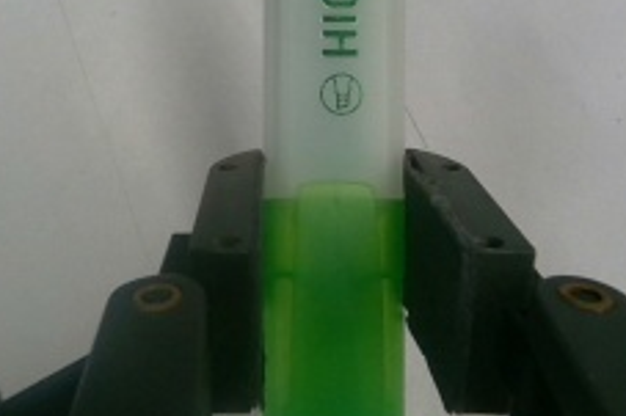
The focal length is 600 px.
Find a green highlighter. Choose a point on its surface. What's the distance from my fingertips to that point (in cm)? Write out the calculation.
Where the fingertips would meet: pixel (327, 202), depth ≈ 11.2 cm
Green highlighter: pixel (332, 252), depth ≈ 8.2 cm
Ahead = object depth - fingertip depth = 8.2 - 11.2 = -3.0 cm
Right of the fingertips ≈ -0.2 cm
Down from the fingertips ≈ 0.5 cm
Distance = √(ahead² + right² + down²) = √((-3.0)² + (-0.2)² + 0.5²) = 3.0 cm
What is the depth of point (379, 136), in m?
0.084
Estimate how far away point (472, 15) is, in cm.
20.3
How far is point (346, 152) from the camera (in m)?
0.084
